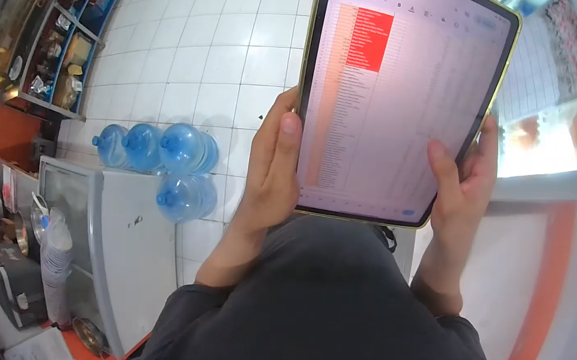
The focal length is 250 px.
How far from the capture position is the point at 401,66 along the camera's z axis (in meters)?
0.161

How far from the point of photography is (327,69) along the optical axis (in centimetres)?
17.5

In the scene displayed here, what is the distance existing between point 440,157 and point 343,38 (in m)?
0.121

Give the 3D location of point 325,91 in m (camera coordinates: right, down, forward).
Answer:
(0.028, -0.070, 0.187)

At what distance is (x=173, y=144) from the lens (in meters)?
1.211

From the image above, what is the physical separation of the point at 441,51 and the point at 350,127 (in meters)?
0.099

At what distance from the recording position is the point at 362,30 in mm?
150

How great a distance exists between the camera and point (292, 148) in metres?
0.208

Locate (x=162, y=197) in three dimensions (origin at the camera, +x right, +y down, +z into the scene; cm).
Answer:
(-62.6, 9.7, 113.7)

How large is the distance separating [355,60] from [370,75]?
0.056ft

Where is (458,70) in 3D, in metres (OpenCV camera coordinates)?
(0.131, -0.084, 0.150)

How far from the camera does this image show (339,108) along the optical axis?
7.67 inches

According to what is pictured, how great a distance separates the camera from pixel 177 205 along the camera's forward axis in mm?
1238

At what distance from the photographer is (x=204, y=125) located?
164.5 cm

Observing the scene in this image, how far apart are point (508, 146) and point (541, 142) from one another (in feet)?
0.295

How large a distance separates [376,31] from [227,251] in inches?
11.61

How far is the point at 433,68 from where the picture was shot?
0.510 feet
